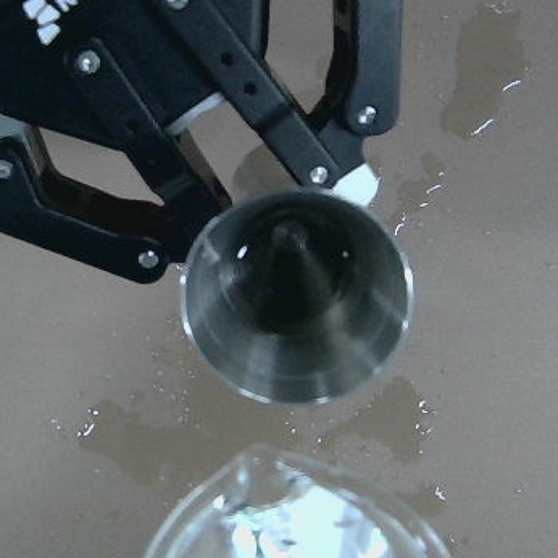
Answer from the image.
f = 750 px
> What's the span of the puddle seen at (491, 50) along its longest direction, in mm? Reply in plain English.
Tip to tip, the puddle seen at (491, 50) measures about 61 mm.
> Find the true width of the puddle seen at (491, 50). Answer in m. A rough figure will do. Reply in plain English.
For the puddle seen at (491, 50), the width is 0.03 m.
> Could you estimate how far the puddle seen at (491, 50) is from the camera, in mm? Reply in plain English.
The puddle seen at (491, 50) is at a depth of 345 mm.
